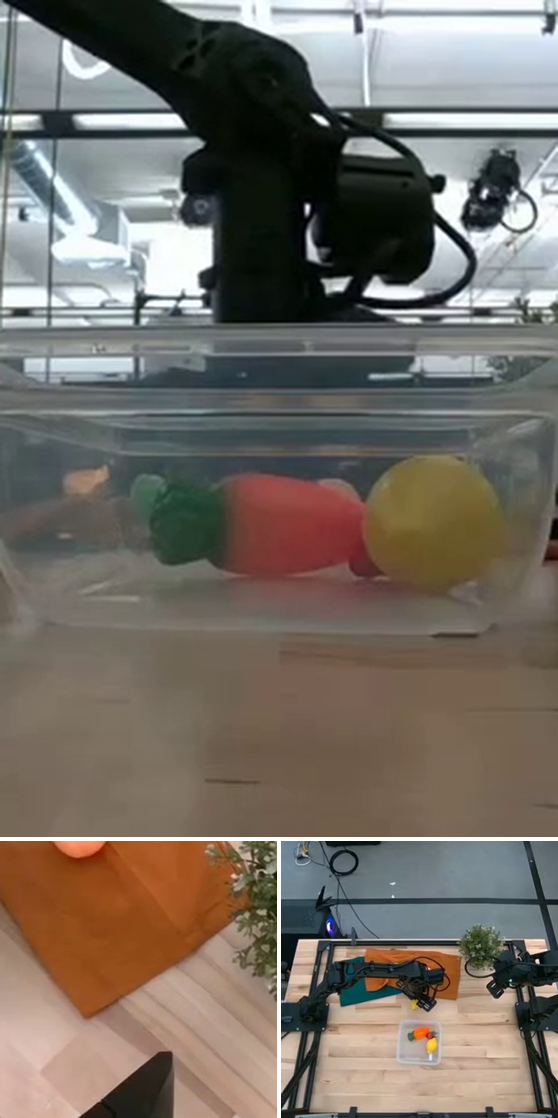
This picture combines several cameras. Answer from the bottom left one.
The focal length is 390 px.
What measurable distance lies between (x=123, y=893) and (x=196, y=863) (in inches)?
3.17

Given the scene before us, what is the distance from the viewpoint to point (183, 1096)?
34.2cm

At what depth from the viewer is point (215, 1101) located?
0.339 m

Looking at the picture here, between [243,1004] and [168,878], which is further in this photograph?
[168,878]

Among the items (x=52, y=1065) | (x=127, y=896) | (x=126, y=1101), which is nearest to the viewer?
(x=126, y=1101)

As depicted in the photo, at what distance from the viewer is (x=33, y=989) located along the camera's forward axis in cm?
37.6

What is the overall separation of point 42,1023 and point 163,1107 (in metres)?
0.297

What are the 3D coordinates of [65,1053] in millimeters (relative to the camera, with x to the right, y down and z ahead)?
(-63, 66, 357)

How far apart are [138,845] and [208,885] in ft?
0.265

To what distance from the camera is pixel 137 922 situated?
0.386 m

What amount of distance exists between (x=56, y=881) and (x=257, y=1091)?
0.277 m

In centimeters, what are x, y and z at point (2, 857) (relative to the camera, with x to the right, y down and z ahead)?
(-12.9, -11.8, 41.2)

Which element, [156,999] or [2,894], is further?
[2,894]

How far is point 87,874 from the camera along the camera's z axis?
1.320 ft

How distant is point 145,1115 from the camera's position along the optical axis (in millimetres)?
69

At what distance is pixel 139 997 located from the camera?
370 mm

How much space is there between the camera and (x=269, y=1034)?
356 millimetres

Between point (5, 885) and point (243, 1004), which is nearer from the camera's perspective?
point (243, 1004)

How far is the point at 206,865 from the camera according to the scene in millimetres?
401

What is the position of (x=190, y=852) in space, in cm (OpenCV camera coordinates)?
(5.4, -12.9, 40.6)

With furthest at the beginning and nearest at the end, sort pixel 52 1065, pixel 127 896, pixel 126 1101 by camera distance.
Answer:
1. pixel 127 896
2. pixel 52 1065
3. pixel 126 1101

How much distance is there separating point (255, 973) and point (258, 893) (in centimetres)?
5.4

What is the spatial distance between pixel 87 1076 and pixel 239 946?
0.189m
